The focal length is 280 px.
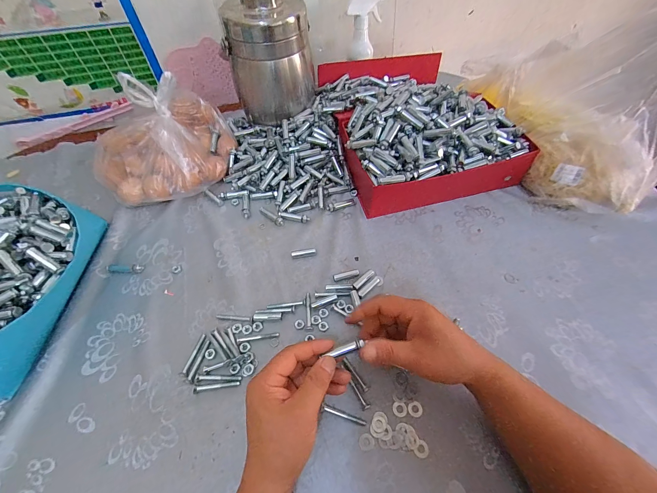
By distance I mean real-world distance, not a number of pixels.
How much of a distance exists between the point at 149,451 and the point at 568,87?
804mm

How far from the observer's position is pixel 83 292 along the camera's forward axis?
0.43 metres

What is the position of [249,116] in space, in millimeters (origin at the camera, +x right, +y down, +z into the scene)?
(-169, -277, 605)

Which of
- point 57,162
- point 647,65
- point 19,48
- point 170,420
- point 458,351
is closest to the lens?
point 458,351

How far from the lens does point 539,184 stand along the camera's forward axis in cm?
49.3

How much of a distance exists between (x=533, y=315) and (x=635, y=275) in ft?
0.60

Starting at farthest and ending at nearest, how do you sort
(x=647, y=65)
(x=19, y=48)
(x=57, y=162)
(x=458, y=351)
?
1. (x=57, y=162)
2. (x=19, y=48)
3. (x=647, y=65)
4. (x=458, y=351)

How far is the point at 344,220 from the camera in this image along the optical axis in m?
0.50

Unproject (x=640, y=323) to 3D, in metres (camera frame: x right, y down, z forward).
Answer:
(0.430, 0.106, 0.392)

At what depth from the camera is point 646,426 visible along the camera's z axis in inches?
12.72

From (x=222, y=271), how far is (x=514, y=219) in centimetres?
49.8

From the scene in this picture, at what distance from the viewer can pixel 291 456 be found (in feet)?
0.78

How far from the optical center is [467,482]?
30.1cm

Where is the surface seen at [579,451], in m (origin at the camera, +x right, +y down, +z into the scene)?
(0.230, 0.188, 0.261)

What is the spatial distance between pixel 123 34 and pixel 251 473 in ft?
2.50

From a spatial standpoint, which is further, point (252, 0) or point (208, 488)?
point (252, 0)

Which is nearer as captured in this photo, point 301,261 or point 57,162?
point 301,261

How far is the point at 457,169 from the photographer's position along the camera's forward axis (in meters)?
0.45

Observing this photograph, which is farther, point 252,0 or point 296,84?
point 296,84

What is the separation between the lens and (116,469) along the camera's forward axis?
0.31m

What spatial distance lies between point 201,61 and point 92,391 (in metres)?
0.65

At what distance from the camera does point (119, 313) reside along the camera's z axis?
1.349ft

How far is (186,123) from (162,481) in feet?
1.79
